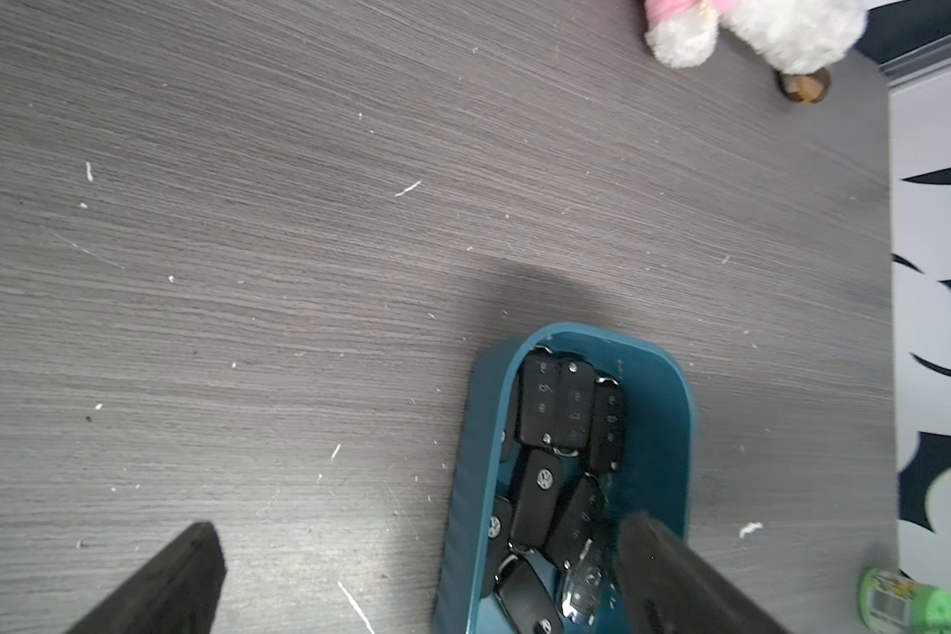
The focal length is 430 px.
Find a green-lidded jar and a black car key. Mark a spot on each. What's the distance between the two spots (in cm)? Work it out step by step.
Green-lidded jar: pixel (908, 610), depth ≈ 44.1 cm
Black car key: pixel (526, 601), depth ≈ 28.6 cm
Offset across the image ≈ 45.0 cm
Depth offset = 44.1 − 28.6 = 15.5 cm
Total distance = √(offset across the image² + depth offset²) = √(45.0² + 15.5²) = 47.6 cm
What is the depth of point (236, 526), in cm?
24.8
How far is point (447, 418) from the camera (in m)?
0.304
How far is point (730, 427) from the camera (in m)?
0.414
